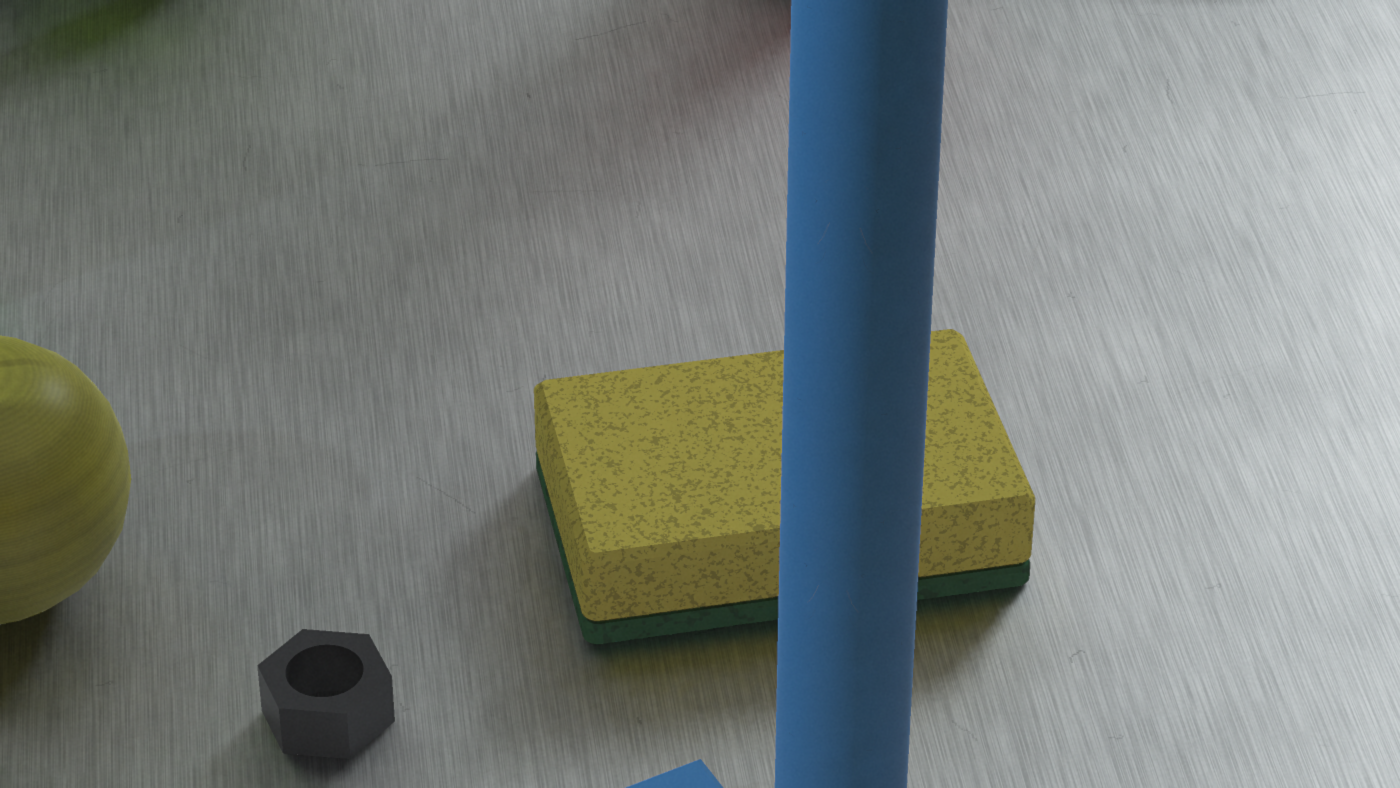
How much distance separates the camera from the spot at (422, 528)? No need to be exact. ~33 inches
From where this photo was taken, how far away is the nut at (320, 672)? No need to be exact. ~31 inches
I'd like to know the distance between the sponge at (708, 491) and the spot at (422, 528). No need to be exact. ~3 inches
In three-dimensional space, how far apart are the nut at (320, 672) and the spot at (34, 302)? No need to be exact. ~7 inches
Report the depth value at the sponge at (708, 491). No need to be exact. ~32 inches
